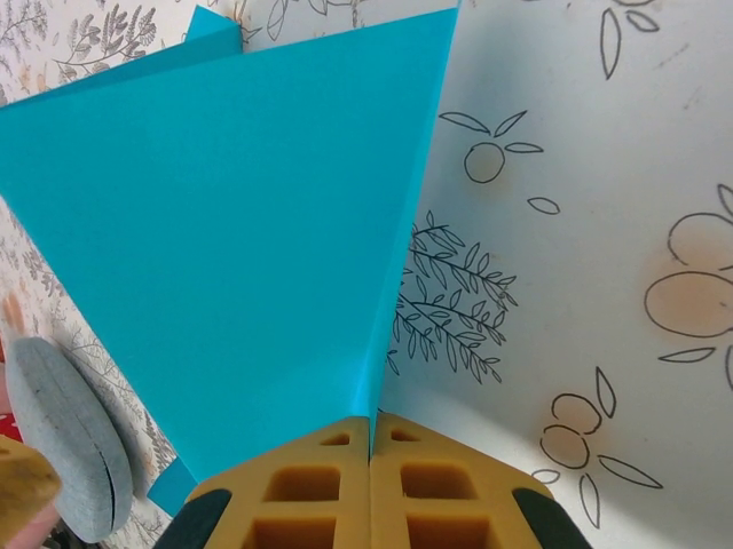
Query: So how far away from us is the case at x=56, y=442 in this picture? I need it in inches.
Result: 9.8 inches.
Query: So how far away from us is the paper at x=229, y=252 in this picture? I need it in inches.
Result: 3.7 inches.
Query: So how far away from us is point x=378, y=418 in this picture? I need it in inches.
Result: 3.4 inches.
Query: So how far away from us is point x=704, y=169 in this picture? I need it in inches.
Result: 2.6 inches.
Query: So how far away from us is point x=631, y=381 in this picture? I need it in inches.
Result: 3.1 inches.
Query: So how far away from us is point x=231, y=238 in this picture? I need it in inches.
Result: 3.7 inches.
